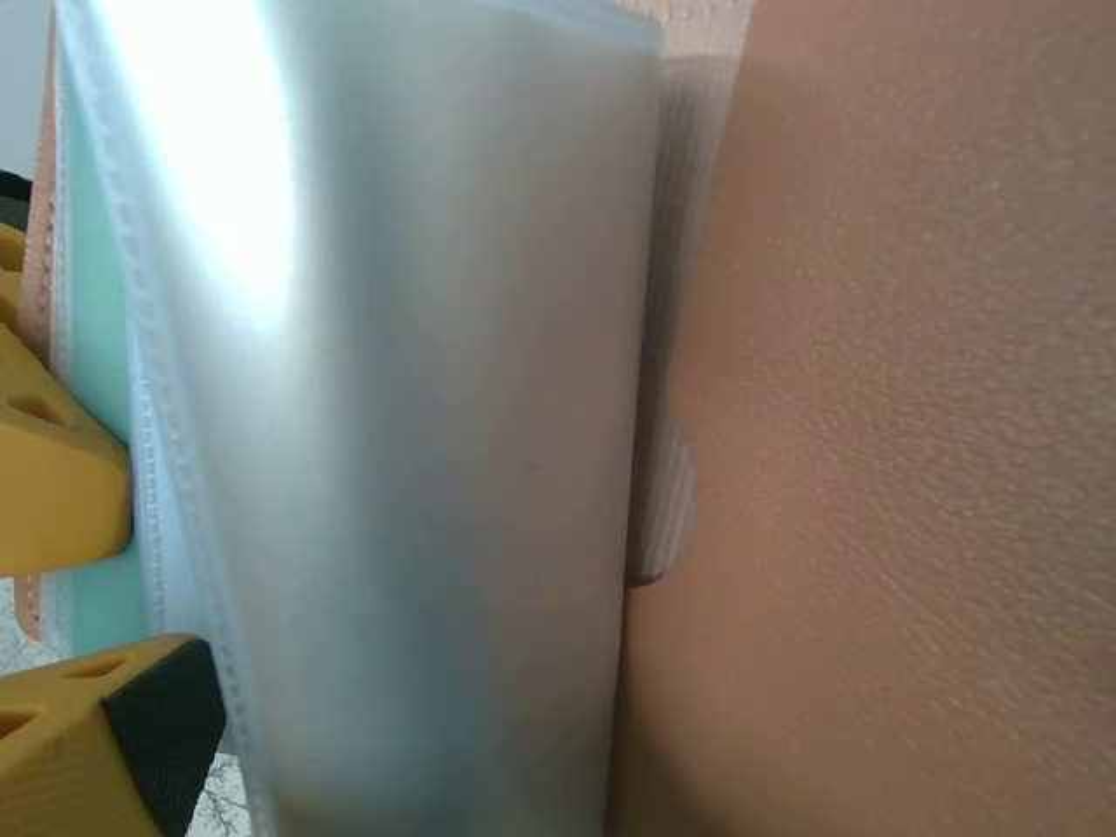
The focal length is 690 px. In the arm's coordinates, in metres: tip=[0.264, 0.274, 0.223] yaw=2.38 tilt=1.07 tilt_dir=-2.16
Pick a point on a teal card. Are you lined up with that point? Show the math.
Teal card: at (88, 349)
Going straight down, the gripper lands at: (564, 667)
Gap right in the picture ~ -0.054 m
Gap up in the picture ~ 0.037 m
Picture right, in the arm's axes = (cos(yaw), sin(yaw)) = (cos(2.38), sin(2.38)) = (-0.724, 0.690)
Picture up, in the arm's axes = (-sin(yaw), cos(yaw)) = (-0.690, -0.724)
Move = gap right * picture right + gap up * picture up = -0.054 * (-0.724, 0.690) + 0.037 * (-0.690, -0.724) = (0.014, -0.064) m
New position = tip + move = (0.264, 0.274) + (0.014, -0.064) = (0.278, 0.210) m
Length of the move = sqrt(0.014**2 + (-0.064)**2) = 0.066 m
Lined up (within 0.02 m)? 0.066 >= 0.02, so no
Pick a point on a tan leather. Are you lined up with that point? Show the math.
Tan leather: at (907, 436)
Going straight down, the gripper lands at: (564, 667)
Gap right in the picture ~ 0.043 m
Gap up in the picture ~ 0.007 m
Picture right, in the arm's axes = (cos(yaw), sin(yaw)) = (cos(2.38), sin(2.38)) = (-0.724, 0.690)
Picture up, in the arm's axes = (-sin(yaw), cos(yaw)) = (-0.690, -0.724)
Move = gap right * picture right + gap up * picture up = 0.043 * (-0.724, 0.690) + 0.007 * (-0.690, -0.724) = (-0.036, 0.025) m
New position = tip + move = (0.264, 0.274) + (-0.036, 0.025) = (0.228, 0.299) m
Length of the move = sqrt((-0.036)**2 + 0.025**2) = 0.044 m
Lined up (within 0.02 m)? 0.044 >= 0.02, so no
